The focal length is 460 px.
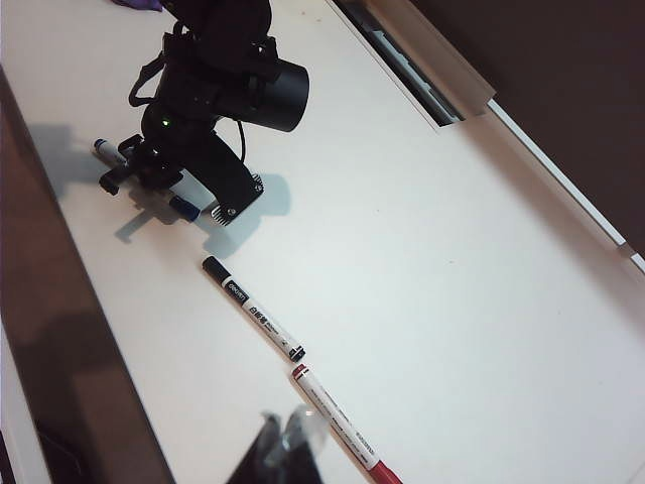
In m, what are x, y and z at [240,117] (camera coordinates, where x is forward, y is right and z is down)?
(0.402, -0.077, -0.108)

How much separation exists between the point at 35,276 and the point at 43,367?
9.75 inches

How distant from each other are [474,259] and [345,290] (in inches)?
7.94

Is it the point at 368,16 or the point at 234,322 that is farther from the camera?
the point at 368,16

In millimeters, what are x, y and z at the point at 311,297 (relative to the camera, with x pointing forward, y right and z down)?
(514, -18, 65)

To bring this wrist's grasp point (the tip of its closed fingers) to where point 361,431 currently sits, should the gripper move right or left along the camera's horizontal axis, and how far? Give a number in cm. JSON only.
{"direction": "right", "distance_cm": 4.1}

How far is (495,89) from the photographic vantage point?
799 millimetres

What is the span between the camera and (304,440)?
16.87 inches

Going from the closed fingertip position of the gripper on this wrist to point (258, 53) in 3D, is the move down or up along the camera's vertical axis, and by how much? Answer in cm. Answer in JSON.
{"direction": "up", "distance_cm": 18.4}

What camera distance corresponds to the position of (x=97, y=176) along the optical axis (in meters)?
0.52

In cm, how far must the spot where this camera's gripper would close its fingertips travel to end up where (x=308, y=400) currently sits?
37.5

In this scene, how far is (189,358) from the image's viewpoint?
1.439ft

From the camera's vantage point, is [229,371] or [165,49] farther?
[229,371]

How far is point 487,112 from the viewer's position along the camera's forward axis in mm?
831

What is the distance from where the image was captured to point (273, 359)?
46.3 cm

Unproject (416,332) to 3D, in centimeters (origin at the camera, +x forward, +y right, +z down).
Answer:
(53.1, 10.3, 10.6)

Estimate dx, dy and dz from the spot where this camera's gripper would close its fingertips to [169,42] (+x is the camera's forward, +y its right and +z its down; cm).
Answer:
(26.6, -11.5, -19.2)

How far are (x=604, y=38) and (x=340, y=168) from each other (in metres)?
0.40

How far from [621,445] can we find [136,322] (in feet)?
1.82

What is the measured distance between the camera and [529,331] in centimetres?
58.2

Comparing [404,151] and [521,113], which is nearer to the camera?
[404,151]

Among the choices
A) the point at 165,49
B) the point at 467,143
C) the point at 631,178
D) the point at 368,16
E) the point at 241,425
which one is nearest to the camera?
the point at 165,49

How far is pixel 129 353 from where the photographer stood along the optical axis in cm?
42.5

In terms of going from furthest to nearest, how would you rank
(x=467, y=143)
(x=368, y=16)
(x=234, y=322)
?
(x=368, y=16) > (x=467, y=143) > (x=234, y=322)

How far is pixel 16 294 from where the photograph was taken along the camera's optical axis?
115.3 centimetres

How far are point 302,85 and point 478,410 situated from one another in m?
0.38

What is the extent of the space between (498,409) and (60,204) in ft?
1.71
